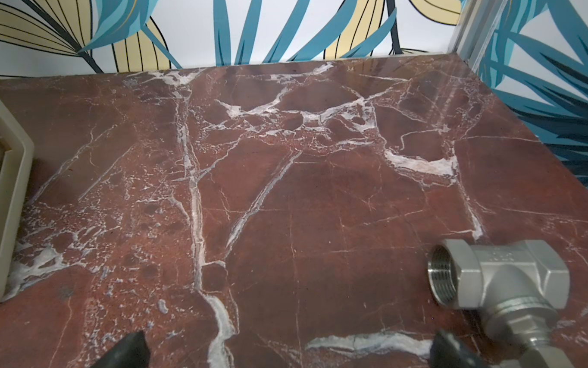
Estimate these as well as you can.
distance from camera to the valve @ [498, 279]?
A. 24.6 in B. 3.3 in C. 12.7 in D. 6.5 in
D. 6.5 in
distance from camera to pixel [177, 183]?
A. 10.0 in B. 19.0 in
A. 10.0 in
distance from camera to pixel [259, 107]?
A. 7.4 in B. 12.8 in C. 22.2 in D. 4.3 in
B. 12.8 in
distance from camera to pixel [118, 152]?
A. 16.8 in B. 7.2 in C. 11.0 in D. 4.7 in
C. 11.0 in
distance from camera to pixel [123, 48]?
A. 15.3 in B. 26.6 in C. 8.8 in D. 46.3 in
A. 15.3 in
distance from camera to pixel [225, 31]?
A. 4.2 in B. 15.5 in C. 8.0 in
B. 15.5 in
